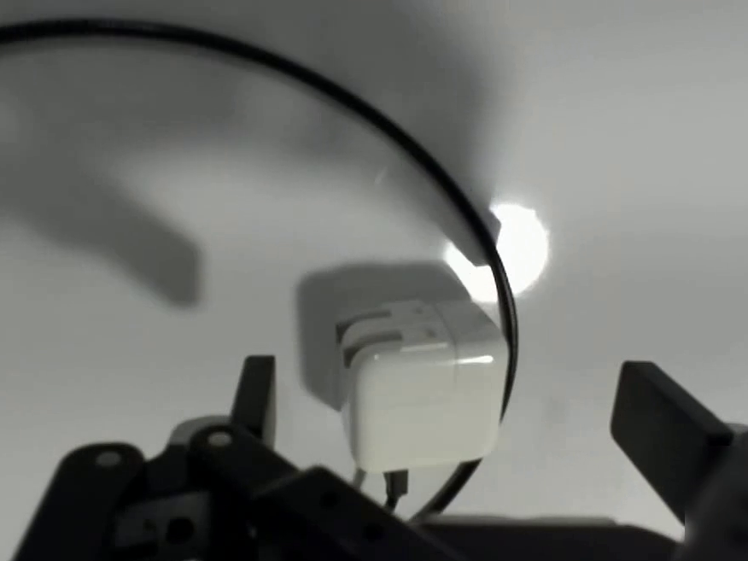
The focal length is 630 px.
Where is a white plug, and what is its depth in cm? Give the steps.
Position in the image: (423, 361)
Endpoints: (415, 301), (434, 464)
Apparent size = sqrt((434 - 415)**2 + (464 - 301)**2) = 164 px
Real size ~ 5.0 cm
Depth = focal length * real size / apparent size = 630 * 5.0 / 164 = 19.2 cm
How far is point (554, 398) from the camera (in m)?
0.23
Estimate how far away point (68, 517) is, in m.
0.09
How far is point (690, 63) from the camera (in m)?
0.18
